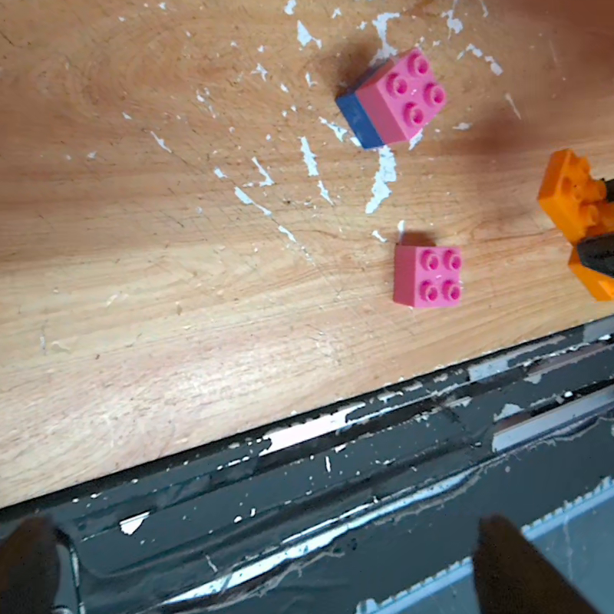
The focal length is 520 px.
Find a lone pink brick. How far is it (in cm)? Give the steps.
Location: (428, 274)
Opposite edges: (394, 275), (460, 277)
Span in pixels = √((460 - 394)² + (277 - 275)²) = 66 px
Actual span ≈ 3.7 cm
Distance = focal length · actual span / span in pixels = 520 · 3.7 / 66 = 29.2 cm
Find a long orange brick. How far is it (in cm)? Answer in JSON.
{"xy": [576, 196], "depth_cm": 26.7}
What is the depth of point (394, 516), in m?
0.308
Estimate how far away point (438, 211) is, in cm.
31.1
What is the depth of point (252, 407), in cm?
26.7
